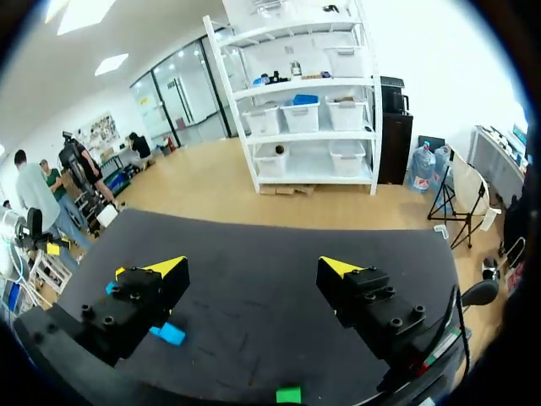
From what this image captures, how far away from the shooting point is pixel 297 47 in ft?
3.920

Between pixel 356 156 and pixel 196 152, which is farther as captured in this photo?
pixel 196 152

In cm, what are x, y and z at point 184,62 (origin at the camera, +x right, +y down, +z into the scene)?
(-149.6, -271.6, 259.8)

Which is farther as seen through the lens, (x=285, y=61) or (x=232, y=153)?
(x=232, y=153)

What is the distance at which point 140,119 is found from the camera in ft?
11.596

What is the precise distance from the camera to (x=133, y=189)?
2.796 m

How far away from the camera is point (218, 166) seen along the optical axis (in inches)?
99.18

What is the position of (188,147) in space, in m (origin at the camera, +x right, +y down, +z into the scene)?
(-1.595, -1.126, 3.742)

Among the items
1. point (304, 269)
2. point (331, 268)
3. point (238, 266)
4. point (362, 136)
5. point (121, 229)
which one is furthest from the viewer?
point (362, 136)

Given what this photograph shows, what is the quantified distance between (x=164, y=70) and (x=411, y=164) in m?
4.528

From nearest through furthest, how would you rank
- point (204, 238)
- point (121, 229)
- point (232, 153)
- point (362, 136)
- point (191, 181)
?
point (204, 238)
point (121, 229)
point (362, 136)
point (191, 181)
point (232, 153)

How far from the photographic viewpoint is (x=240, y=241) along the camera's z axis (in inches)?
15.62

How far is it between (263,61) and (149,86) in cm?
338.0

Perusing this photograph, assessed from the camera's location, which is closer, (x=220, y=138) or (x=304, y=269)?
(x=304, y=269)

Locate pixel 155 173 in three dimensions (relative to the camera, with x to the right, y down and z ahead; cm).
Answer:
(-202.5, -45.4, 304.7)

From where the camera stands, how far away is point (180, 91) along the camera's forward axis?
3049 millimetres

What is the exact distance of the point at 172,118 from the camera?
351.0cm

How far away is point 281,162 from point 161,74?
362.2 cm

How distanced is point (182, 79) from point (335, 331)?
162.58 inches

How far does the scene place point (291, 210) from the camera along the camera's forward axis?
4.874 feet

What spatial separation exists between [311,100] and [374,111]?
528 mm

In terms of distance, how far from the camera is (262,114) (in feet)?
4.152

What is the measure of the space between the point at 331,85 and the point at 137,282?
1299 millimetres
